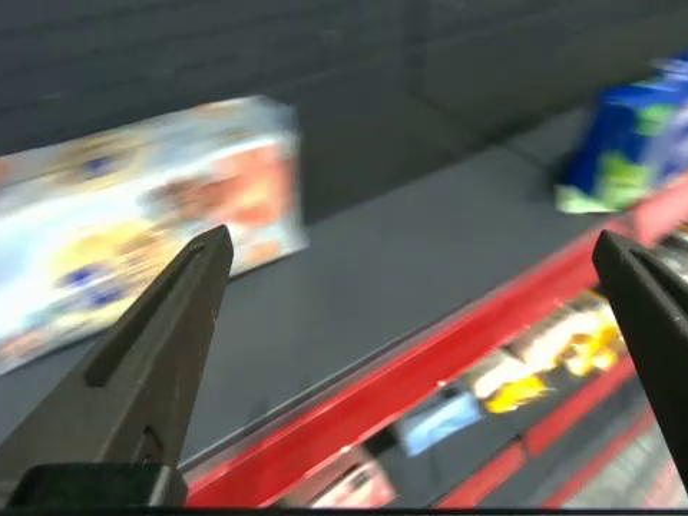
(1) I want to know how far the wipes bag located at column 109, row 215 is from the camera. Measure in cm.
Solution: 27.7
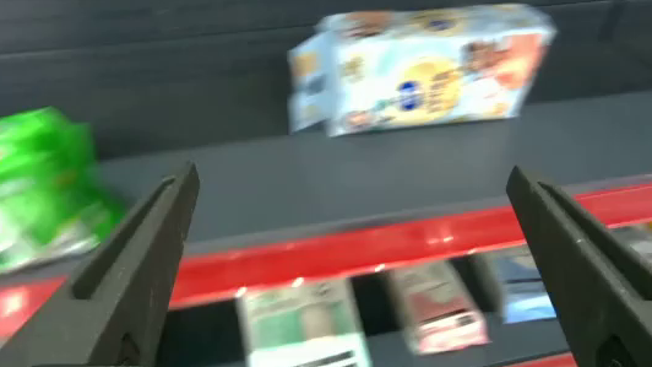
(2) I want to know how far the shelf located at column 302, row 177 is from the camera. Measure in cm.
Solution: 40.8
